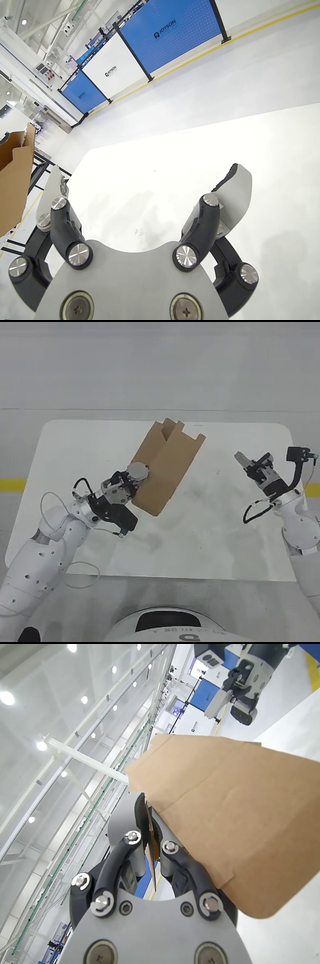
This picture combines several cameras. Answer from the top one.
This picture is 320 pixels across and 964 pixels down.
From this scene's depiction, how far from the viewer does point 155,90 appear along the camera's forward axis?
2.61 meters

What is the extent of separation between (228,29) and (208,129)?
97.94 inches

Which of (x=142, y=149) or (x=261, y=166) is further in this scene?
(x=142, y=149)

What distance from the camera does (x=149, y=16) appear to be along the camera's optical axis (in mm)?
2009

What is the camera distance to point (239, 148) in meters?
0.33

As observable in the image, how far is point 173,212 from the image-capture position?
0.32m

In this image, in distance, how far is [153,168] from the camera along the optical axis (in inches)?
17.34

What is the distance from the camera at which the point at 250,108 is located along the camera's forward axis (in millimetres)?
1258

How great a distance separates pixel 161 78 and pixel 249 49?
152.9 centimetres

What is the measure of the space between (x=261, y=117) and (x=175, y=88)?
2123mm

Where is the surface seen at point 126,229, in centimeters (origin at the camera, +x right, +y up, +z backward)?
(-8.9, -17.7, -36.2)

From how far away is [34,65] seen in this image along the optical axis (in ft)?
9.21

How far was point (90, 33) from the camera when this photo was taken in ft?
12.67

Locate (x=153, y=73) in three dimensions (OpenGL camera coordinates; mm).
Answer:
(-153, 1786, -2940)

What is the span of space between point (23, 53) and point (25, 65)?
277mm

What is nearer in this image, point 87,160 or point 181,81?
point 87,160

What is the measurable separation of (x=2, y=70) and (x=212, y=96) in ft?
14.17

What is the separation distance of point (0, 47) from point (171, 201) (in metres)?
4.61

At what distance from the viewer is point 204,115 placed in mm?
1504

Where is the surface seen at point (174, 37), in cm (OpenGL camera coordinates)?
(23.5, 192.4, -218.8)

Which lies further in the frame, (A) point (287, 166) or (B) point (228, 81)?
(B) point (228, 81)

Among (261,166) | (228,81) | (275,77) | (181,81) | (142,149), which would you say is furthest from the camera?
(181,81)

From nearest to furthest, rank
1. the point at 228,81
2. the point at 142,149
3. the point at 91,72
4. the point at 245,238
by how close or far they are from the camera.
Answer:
the point at 245,238, the point at 142,149, the point at 228,81, the point at 91,72
